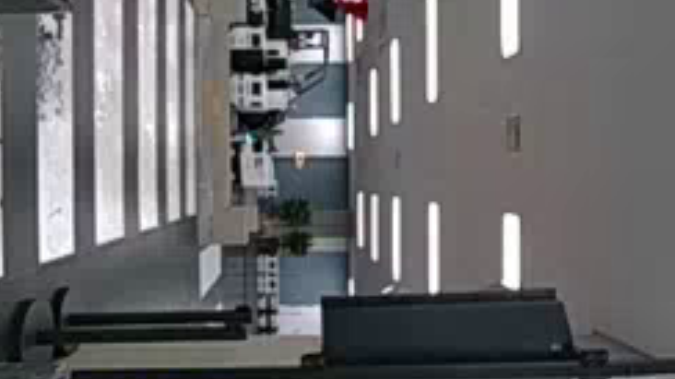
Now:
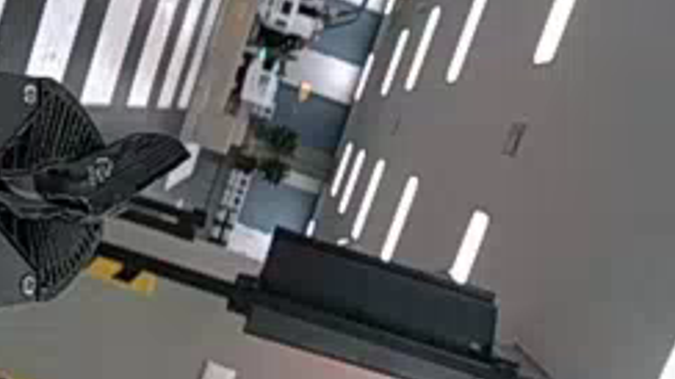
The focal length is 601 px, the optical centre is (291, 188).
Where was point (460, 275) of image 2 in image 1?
[513, 282]
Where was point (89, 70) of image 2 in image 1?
[96, 210]
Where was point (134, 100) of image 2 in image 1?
[145, 223]
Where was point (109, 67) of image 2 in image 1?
[112, 201]
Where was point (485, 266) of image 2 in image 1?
[534, 266]
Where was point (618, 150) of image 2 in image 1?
[616, 111]
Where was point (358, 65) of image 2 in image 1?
[341, 116]
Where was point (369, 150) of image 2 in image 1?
[380, 192]
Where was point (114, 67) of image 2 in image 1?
[117, 199]
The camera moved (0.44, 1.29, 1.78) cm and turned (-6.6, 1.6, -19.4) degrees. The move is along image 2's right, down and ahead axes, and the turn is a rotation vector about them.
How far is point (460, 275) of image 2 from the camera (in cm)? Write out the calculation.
In image 1: (513, 282)
Lens distortion: small
Corrected for the turn = (513, 282) rotated by (6.6, -1.6, 19.4) degrees = (460, 276)
Shift in y = 276 − 275 = 1 px, too small to triangulate
Estimated depth ≈ 441.2 cm
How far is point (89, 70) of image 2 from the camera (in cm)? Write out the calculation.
In image 1: (96, 210)
Lens distortion: small
Corrected for the turn = (96, 210) rotated by (6.6, -1.6, 19.4) degrees = (91, 72)
Shift in x = 91 − 89 = 2 px, too small to triangulate
Estimated depth ≈ 318.4 cm
